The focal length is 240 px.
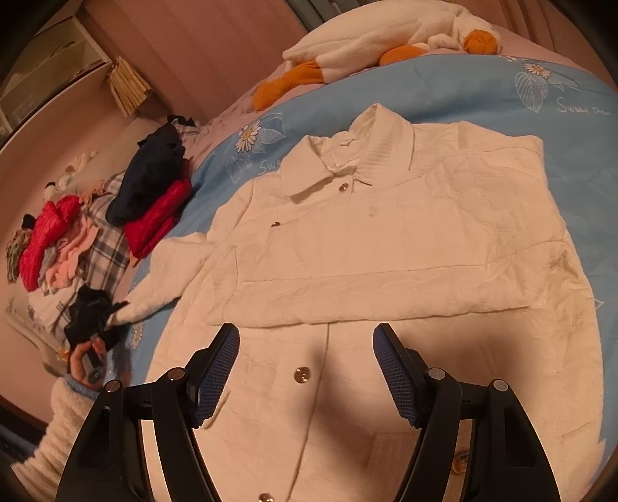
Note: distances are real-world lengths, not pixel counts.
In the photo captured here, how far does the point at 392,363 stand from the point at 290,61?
21.13 inches

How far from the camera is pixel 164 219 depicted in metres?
0.452

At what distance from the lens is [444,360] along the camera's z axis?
0.107m

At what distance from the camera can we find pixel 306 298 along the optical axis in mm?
167

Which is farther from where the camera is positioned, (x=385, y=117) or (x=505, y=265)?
(x=385, y=117)

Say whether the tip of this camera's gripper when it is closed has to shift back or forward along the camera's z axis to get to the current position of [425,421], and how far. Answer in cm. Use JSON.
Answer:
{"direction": "back", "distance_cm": 7.3}

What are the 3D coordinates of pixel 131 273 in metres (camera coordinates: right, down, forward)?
(-0.454, 0.018, 0.488)

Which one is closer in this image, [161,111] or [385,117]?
[385,117]

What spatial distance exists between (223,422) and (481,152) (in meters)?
0.284

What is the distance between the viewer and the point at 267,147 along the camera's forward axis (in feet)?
1.081

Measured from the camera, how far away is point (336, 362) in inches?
5.50

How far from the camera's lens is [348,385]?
0.127 metres

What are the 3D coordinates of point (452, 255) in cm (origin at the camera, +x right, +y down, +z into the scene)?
(9.0, -0.7, 13.2)

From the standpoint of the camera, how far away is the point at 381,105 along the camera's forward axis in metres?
0.218

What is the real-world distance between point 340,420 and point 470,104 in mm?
327

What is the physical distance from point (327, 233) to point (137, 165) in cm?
49.1

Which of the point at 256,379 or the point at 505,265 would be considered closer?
the point at 505,265

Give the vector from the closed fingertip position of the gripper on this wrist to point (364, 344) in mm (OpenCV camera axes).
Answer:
(32, 10, 7)

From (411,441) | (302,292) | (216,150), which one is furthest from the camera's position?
(216,150)

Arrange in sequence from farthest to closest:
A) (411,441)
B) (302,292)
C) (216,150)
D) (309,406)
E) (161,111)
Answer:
1. (161,111)
2. (216,150)
3. (302,292)
4. (309,406)
5. (411,441)

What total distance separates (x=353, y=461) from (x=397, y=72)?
1.260ft

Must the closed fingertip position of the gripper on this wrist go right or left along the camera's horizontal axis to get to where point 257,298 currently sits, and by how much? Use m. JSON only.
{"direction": "left", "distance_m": 0.043}

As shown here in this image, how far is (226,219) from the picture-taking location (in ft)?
0.998

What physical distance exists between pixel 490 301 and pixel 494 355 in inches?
1.21

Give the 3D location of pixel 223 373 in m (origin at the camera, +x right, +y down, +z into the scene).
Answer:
(-0.035, 0.044, 0.086)

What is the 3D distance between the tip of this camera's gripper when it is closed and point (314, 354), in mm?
30

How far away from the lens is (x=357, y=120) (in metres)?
0.247
